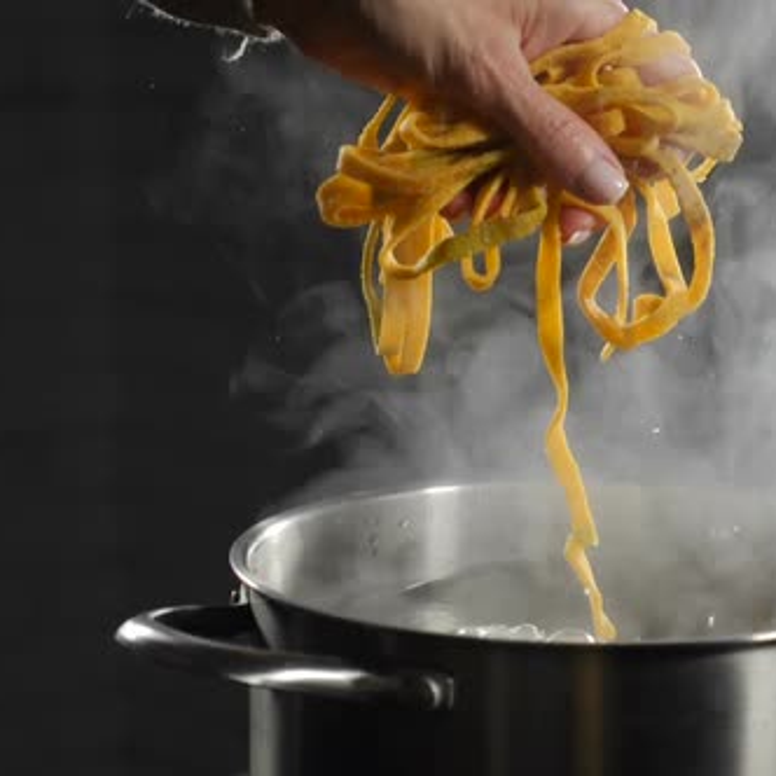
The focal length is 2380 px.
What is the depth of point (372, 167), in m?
0.870
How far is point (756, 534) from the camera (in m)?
0.901
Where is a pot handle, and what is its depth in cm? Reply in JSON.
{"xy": [269, 667], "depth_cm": 72.4}
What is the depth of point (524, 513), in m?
0.925
